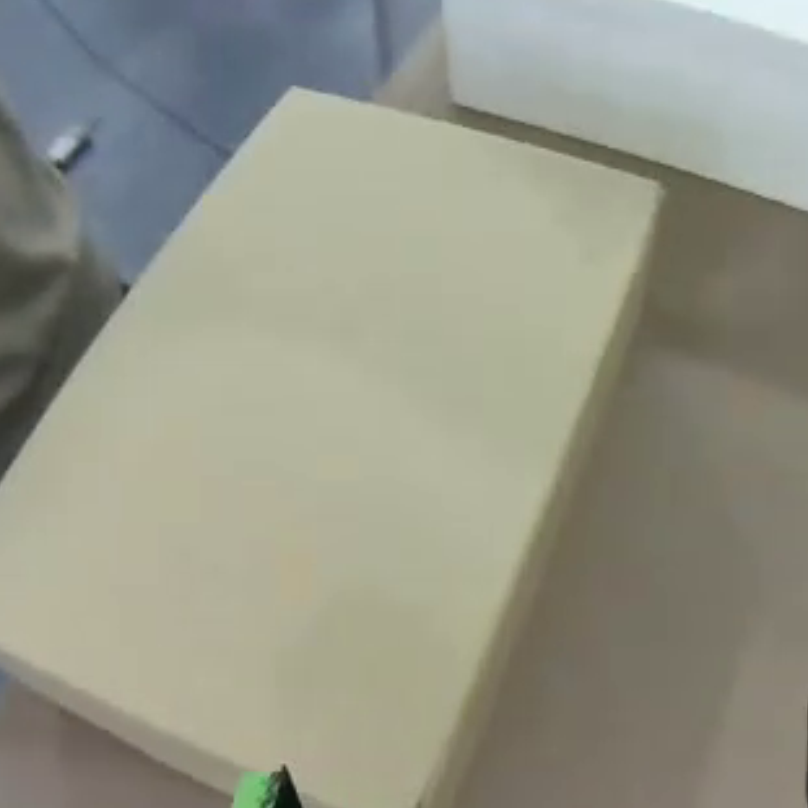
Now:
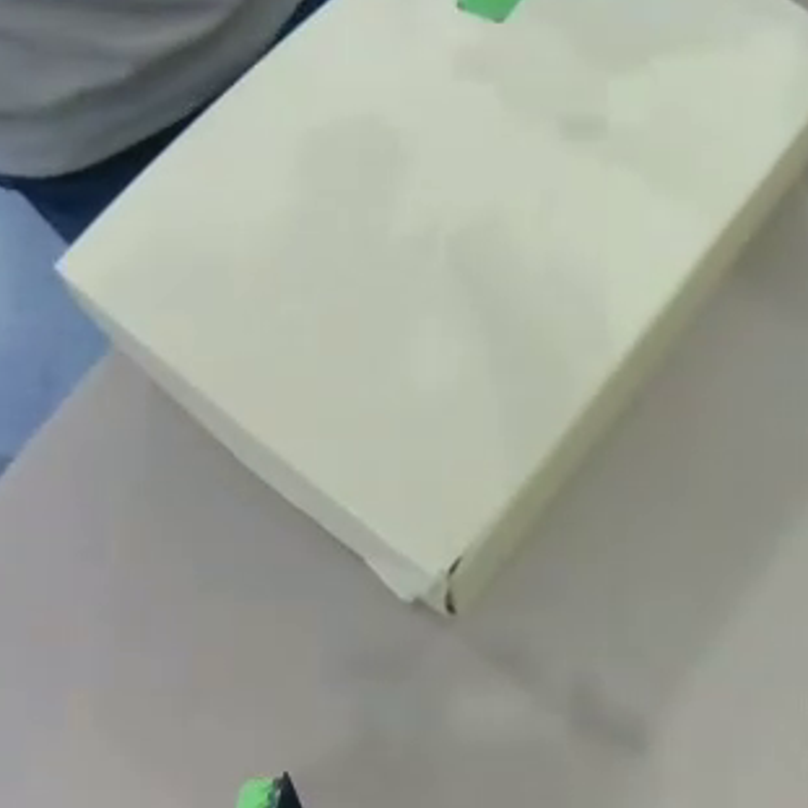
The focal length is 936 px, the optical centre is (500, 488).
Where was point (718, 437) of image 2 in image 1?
[636, 607]
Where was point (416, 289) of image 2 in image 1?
[297, 545]
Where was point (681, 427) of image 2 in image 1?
[597, 608]
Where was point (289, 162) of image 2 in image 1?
[136, 447]
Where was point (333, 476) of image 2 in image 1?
[265, 757]
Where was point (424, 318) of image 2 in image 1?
[313, 571]
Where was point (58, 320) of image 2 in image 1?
out of view
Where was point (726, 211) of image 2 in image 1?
[580, 381]
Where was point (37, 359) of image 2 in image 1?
out of view
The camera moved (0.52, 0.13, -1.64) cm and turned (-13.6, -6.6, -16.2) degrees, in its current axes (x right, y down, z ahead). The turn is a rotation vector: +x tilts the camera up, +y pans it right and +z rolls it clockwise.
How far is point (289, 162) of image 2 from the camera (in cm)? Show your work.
Same point in image 1: (136, 447)
Lens distortion: too large to triangulate
Estimated depth: about 39.3 cm
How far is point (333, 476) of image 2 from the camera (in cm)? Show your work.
Same point in image 1: (265, 757)
Lens distortion: too large to triangulate
Estimated depth: about 35.7 cm
